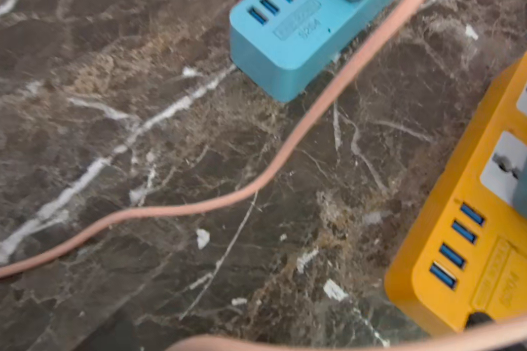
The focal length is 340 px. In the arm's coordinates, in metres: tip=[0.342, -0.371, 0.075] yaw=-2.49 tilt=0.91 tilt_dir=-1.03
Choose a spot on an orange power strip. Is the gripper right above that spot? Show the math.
Orange power strip: pixel (471, 255)
Going straight down, the gripper lands at: (278, 318)
Offset right in the picture ≈ 0.082 m
Offset up in the picture ≈ 0.023 m
Picture right, in the arm's axes = (cos(yaw), sin(yaw)) = (cos(-2.49), sin(-2.49)) = (-0.795, -0.606)
Picture up, in the arm's axes = (-sin(yaw), cos(yaw)) = (0.606, -0.795)
Move = offset right × picture right + offset up × picture up = 0.082 × (-0.795, -0.606) + 0.023 × (0.606, -0.795) = (-0.051, -0.068) m
New position = tip + move = (0.342, -0.371) + (-0.051, -0.068) = (0.291, -0.439) m
Distance to move = √((-0.051)² + (-0.068)²) = 0.085 m
Lined up (within 0.02 m)? 0.085 ≥ 0.02, so no
